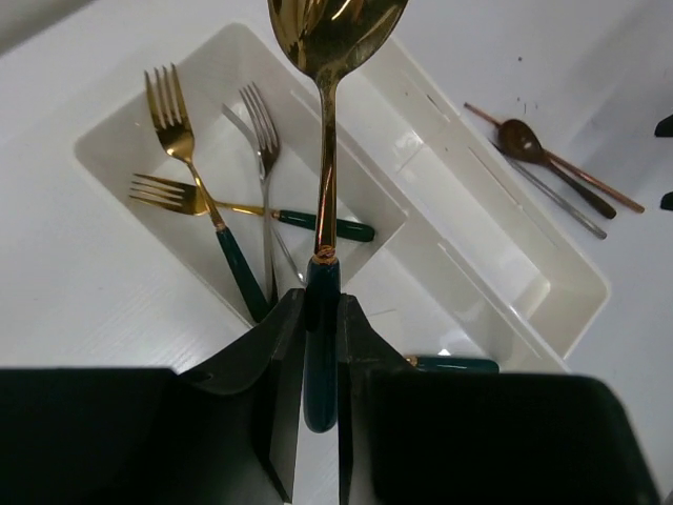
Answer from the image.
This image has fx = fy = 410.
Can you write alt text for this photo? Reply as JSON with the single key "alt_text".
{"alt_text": "A black gripper holds a utensil above a white table with a divided tray of cutlery."}

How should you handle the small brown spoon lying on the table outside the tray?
Grip it gently by its handle and take care not to drag along the thin sticks lying with it.

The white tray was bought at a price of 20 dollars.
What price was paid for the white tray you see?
The white tray cost 20 dollars.

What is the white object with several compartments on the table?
It is a cutlery tray.

How far does the spot at (263, 142) lie from the point of view of this shot? A rough figure will do.
33 centimeters

